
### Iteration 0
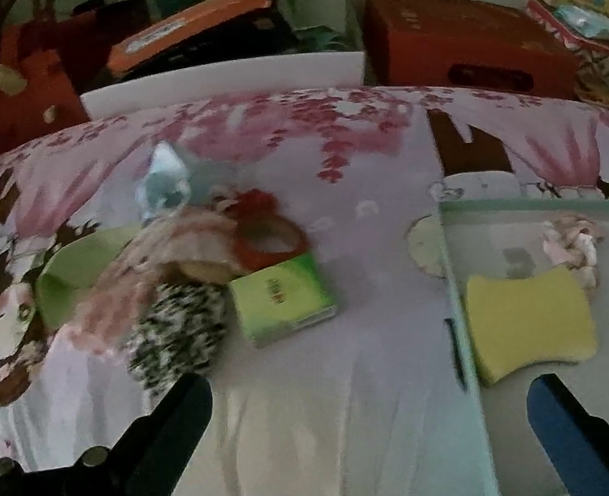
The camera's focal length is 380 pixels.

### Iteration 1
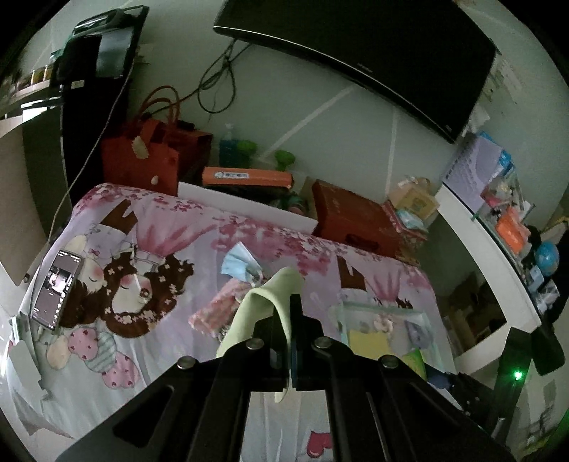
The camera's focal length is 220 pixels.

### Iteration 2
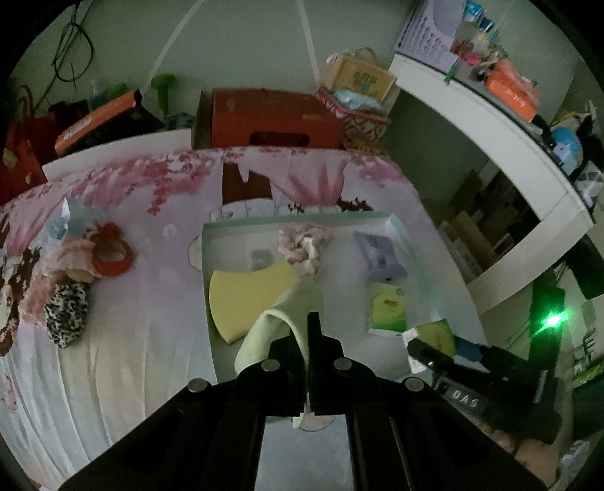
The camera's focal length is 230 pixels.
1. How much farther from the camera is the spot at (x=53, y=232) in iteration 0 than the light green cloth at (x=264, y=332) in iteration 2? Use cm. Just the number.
21.0
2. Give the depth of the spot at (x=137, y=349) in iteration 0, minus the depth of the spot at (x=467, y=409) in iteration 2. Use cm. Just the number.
12.0

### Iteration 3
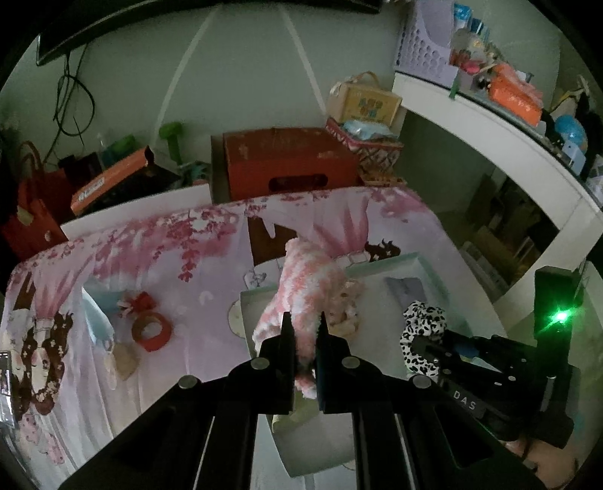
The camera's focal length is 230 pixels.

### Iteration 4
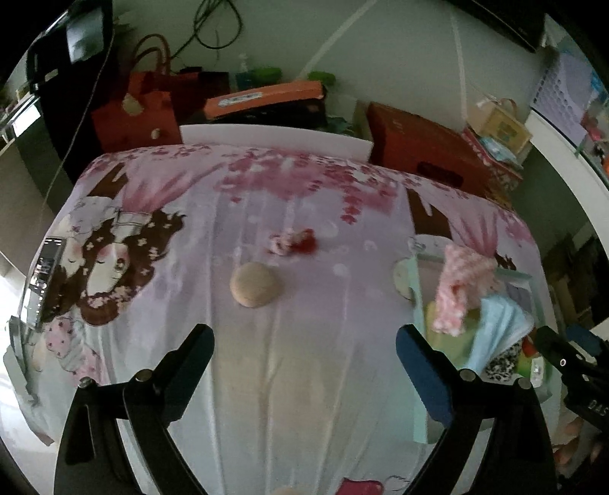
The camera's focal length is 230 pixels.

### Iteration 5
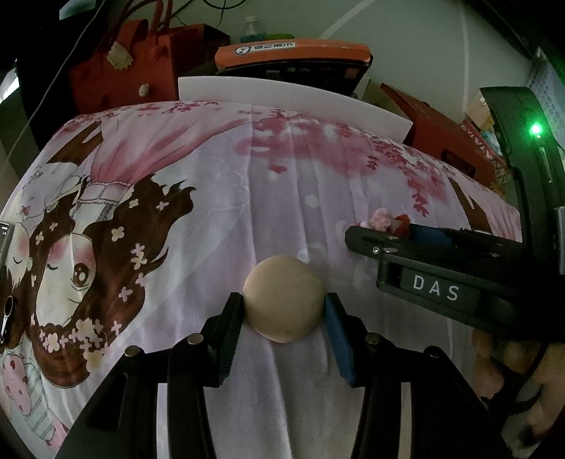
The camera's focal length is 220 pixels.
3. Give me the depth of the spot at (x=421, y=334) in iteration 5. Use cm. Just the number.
13.0
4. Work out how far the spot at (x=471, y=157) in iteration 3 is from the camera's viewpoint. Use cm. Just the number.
102.0
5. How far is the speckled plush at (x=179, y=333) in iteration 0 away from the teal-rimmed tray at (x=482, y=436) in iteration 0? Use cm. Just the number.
19.6
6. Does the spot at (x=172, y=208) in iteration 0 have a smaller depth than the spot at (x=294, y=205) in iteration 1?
Yes
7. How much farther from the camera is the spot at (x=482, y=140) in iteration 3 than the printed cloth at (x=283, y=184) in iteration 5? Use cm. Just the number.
17.7
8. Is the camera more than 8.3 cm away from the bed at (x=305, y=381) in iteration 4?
Yes
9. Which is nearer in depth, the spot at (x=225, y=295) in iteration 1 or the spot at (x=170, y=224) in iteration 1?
spot at (x=225, y=295) in iteration 1
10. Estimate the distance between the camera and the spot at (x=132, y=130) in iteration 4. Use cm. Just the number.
38.7
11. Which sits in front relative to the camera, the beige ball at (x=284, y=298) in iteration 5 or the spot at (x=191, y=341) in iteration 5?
spot at (x=191, y=341) in iteration 5
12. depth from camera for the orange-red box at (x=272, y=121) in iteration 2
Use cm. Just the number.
46.2
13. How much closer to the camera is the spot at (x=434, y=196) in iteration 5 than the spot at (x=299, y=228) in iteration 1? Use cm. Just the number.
39.2
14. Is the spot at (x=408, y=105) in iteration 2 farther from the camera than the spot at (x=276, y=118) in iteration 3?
Yes
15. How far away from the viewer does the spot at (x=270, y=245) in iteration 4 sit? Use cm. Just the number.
29.0
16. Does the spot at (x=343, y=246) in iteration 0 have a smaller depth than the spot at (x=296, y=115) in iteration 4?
Yes
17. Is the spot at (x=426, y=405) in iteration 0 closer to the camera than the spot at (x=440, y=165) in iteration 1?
Yes
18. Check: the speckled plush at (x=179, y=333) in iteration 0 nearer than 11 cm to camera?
No
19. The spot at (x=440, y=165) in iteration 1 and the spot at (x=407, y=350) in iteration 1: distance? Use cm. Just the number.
81.4
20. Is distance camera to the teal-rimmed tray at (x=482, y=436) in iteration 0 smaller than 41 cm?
Yes
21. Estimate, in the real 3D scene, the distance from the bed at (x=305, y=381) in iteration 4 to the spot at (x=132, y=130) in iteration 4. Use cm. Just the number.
63.1
